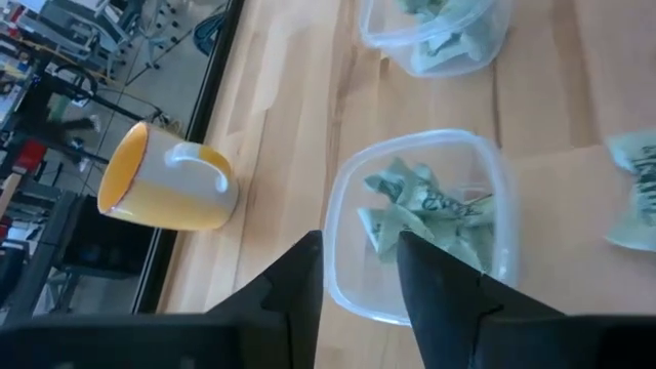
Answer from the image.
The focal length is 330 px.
**Distance of pixel [159, 24] relative to pixel [481, 115]?
A: 455 mm
B: 2062 mm
C: 968 mm
D: 4390 mm**
D: 4390 mm

**Pixel [351, 269] nearer to the lens than pixel [106, 273]?
A: Yes
B: No**
A: Yes

**Looking at this photo, is pixel [159, 24] farther from the camera than pixel [481, 115]?
A: Yes
B: No**
A: Yes

**Give me the direct distance from pixel [588, 294] to pixel [88, 153].
A: 2682 mm
B: 1690 mm
C: 4255 mm**
C: 4255 mm

**which one is more distant pixel [588, 294] or pixel [580, 70]
A: pixel [580, 70]
B: pixel [588, 294]**
A: pixel [580, 70]

**Distance, pixel [106, 273] to pixel [351, 269]?
A: 1349 mm
B: 693 mm
C: 5112 mm
D: 2626 mm**
D: 2626 mm

